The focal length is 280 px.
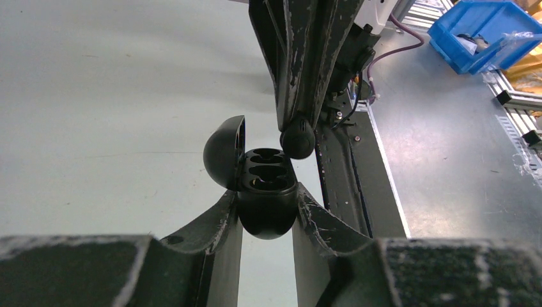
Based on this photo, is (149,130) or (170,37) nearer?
(149,130)

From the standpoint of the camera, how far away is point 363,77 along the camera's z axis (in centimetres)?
60.3

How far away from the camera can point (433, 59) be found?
70.8 centimetres

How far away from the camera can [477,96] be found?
0.662 meters

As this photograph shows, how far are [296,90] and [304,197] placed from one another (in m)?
0.049

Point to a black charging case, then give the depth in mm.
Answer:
(267,211), 101 mm

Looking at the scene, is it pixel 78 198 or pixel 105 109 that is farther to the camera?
pixel 105 109

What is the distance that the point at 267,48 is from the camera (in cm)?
15.3

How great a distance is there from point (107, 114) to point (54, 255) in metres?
0.455

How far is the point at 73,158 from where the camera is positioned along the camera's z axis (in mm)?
372

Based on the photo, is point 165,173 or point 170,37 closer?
point 165,173

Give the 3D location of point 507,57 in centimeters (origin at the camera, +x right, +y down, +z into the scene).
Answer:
(59.8, -24.6, 69.3)

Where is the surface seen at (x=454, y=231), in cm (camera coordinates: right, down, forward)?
(29.4, 12.6, 44.0)

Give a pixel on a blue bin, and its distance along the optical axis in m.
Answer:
[492,32], 0.762 m

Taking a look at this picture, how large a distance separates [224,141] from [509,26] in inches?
37.87

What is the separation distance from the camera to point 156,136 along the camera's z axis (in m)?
0.418

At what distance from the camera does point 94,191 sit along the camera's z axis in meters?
0.356

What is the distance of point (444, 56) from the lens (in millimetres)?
709

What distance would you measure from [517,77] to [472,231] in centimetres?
82.3
